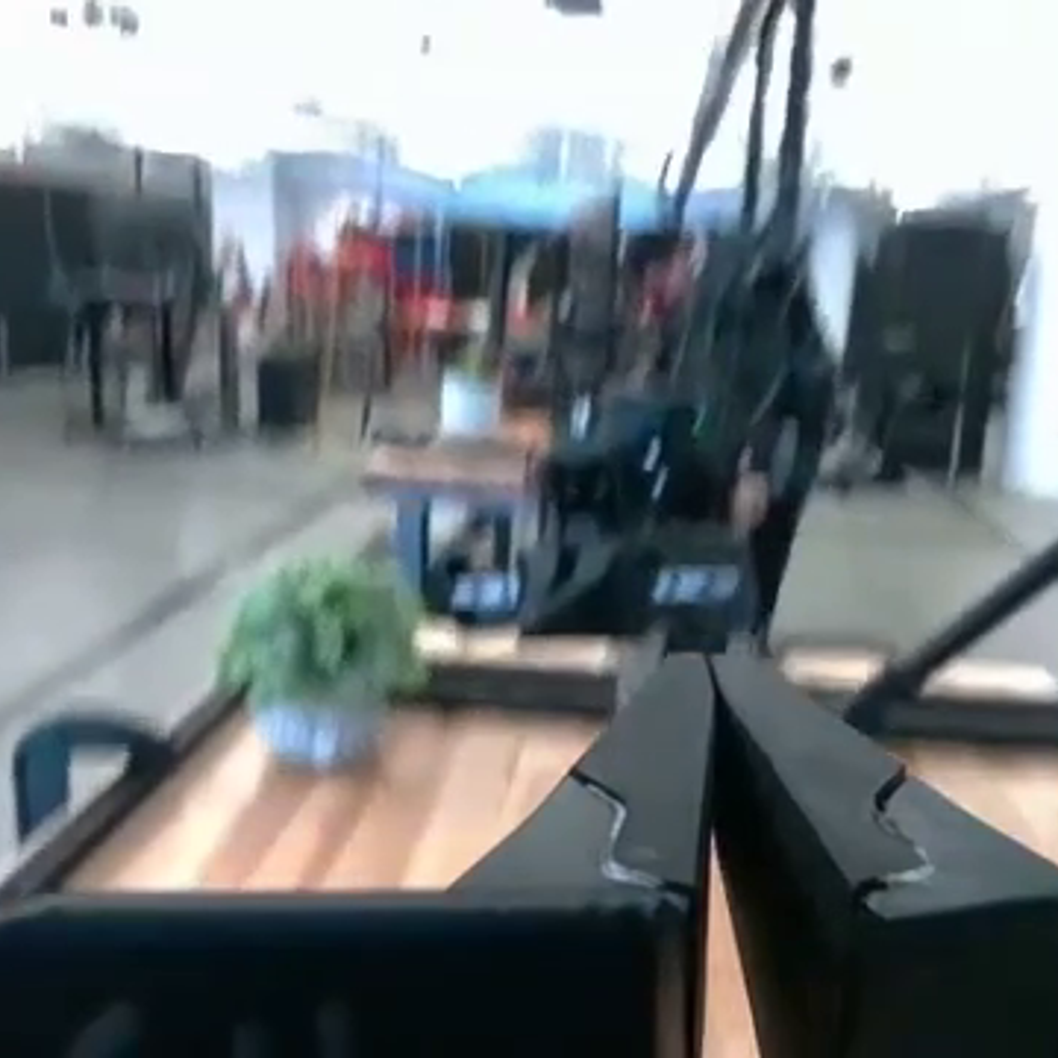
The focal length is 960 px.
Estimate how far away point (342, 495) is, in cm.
516.3
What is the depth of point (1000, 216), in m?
5.014
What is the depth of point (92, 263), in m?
5.361
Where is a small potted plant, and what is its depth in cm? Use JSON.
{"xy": [321, 656], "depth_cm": 65.2}
